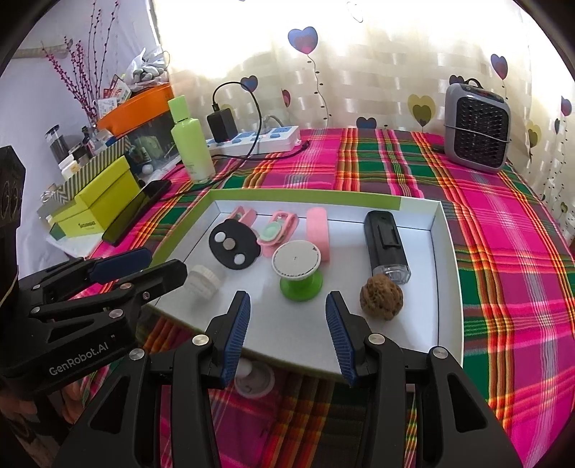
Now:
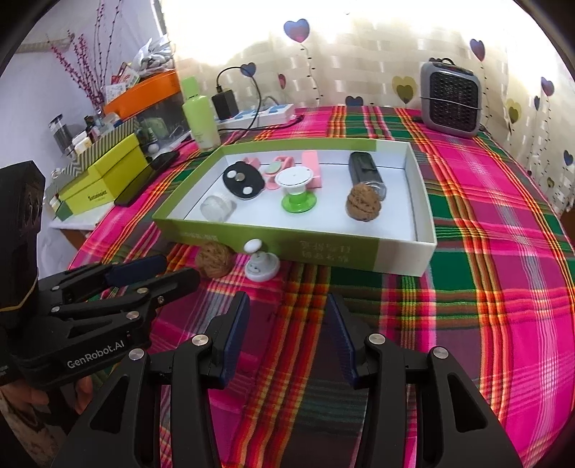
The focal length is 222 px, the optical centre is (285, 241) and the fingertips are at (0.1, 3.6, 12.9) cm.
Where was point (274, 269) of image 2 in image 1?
[268, 387]
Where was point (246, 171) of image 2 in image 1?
[238, 234]
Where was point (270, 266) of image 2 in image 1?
[262, 384]
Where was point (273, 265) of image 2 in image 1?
[267, 382]
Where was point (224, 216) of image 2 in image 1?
[210, 295]
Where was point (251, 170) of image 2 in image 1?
[244, 230]
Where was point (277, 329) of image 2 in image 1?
[270, 447]
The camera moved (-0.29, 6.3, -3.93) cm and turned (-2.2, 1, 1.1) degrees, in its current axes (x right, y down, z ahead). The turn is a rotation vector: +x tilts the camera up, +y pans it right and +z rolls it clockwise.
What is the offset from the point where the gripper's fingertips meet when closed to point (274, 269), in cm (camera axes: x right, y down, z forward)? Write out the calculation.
Same point in image 1: (268, 387)
Lens distortion: too large to triangulate
Depth by eye: about 15.1 cm
Right of the camera = (x - centre x) * depth / focal length = (274 - 285) * 15.1 / 222 = -0.7 cm
Down from the camera = (y - centre y) * depth / focal length = (269 - 241) * 15.1 / 222 = 1.9 cm
From the fingertips = (right, down, depth) - fingertips = (-0.7, 1.9, 15.1) - (0.1, 3.6, 12.9) = (-0.8, -1.7, 2.2) cm
Between the fingers? no
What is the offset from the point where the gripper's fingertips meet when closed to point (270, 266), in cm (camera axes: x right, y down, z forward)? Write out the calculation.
Same point in image 1: (262, 384)
Lens distortion: too large to triangulate
Depth by eye: about 15.2 cm
Right of the camera = (x - centre x) * depth / focal length = (270 - 285) * 15.2 / 222 = -1.0 cm
Down from the camera = (y - centre y) * depth / focal length = (266 - 241) * 15.2 / 222 = 1.7 cm
From the fingertips = (right, down, depth) - fingertips = (-1.0, 1.7, 15.2) - (0.1, 3.6, 12.9) = (-1.1, -1.9, 2.3) cm
Between the fingers? no
